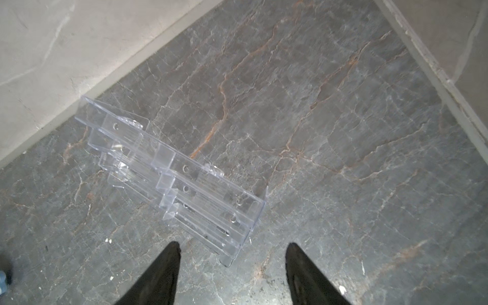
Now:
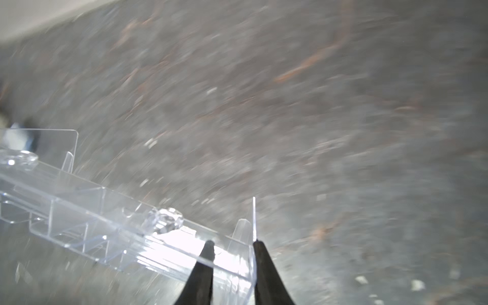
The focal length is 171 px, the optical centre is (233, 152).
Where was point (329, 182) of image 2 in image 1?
[252, 227]
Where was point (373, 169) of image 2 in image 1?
[279, 206]
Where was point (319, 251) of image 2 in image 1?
[264, 288]
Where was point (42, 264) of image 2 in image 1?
out of view
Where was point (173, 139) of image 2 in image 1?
[125, 232]
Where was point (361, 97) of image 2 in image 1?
[252, 153]
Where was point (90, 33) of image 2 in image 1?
[37, 163]
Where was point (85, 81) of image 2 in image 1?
[42, 205]
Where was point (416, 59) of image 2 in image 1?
[278, 114]
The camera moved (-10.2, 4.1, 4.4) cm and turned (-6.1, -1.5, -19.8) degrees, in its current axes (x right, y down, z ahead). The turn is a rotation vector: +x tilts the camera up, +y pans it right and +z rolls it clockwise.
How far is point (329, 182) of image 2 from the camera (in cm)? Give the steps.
Same point in image 1: (252, 227)
Lens distortion: small
Corrected for the turn = (252, 227) rotated by (6.1, 1.5, 19.8) degrees = (233, 209)
Disparity in x = 233 - 329 = -96 px
Pixels from centre = 233 - 233 = 0 px
Depth = (focal length * move right - pixels from centre * move ahead) / disparity = (171 * (-10.2) - 0 * 4.4) / (-96) = (-1744.2 - 0) / (-96) = -1744.2 / (-96) = 18.2 cm
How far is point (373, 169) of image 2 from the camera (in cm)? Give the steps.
Same point in image 1: (279, 206)
Lens distortion: small
Corrected for the turn = (279, 206) rotated by (6.1, 1.5, 19.8) degrees = (265, 200)
Disparity in x = 265 - 373 = -108 px
Pixels from centre = 265 - 233 = 32 px
Depth = (focal length * move right - pixels from centre * move ahead) / disparity = (171 * (-10.2) - 32 * 4.4) / (-108) = (-1744.2 - 140.8) / (-108) = -1885 / (-108) = 17.5 cm
